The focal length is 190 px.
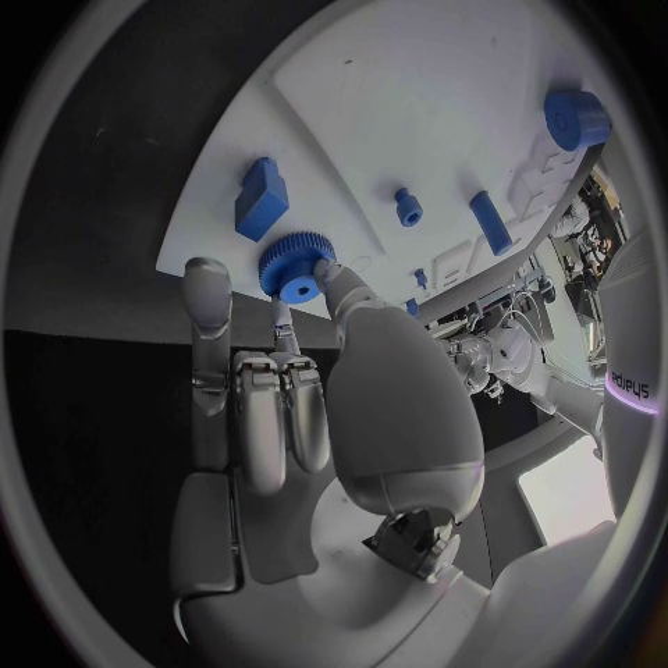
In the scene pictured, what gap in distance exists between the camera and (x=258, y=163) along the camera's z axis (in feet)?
0.21

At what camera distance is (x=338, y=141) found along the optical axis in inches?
2.35

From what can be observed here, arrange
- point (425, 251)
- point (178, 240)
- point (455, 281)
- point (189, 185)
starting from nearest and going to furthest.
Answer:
1. point (189, 185)
2. point (178, 240)
3. point (425, 251)
4. point (455, 281)

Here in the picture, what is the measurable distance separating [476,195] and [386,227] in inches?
2.92

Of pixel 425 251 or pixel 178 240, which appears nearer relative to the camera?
pixel 178 240

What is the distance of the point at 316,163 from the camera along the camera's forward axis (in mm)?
76

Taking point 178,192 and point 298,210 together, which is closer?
point 178,192

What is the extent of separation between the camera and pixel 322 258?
123 mm

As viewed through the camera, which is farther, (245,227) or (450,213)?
(450,213)

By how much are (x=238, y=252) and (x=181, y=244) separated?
0.04 meters

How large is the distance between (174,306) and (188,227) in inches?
3.77

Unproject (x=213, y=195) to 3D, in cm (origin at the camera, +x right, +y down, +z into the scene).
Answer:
(-5.7, -5.5, 7.3)

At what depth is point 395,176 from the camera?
0.261ft

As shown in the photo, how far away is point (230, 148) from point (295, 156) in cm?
3.0

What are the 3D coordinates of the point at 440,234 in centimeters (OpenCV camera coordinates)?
(10.5, -7.5, 14.9)

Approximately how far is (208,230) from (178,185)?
0.090 feet

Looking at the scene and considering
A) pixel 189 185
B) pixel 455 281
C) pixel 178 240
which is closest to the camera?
pixel 189 185

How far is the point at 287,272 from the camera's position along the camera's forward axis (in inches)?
4.97

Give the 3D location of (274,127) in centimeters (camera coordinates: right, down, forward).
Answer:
(-2.2, -6.7, 5.7)

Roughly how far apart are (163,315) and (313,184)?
0.567ft

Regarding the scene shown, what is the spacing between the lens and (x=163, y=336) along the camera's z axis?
170 millimetres

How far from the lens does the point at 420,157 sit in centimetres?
7.1

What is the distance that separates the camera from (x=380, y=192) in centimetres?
8.8
